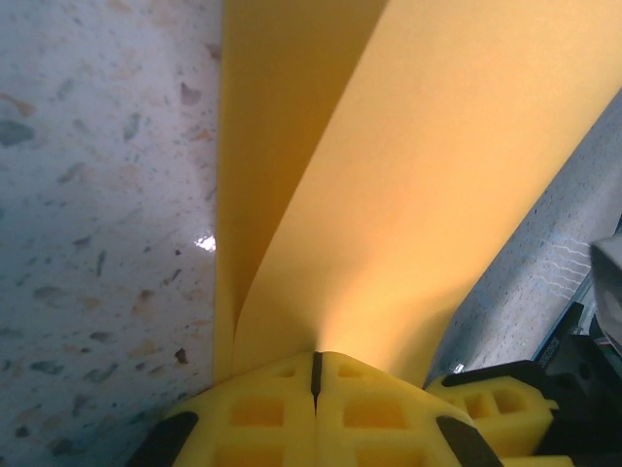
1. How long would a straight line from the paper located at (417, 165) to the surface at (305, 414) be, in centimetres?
I get 5.5 centimetres.
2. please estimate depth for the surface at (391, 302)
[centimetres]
I'd say 10.5 centimetres.
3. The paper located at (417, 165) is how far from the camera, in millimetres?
It's about 82 millimetres away.
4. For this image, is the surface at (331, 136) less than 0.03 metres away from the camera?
no
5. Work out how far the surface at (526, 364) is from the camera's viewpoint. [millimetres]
Depth: 149 millimetres.
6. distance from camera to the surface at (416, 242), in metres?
Depth: 0.099 metres.
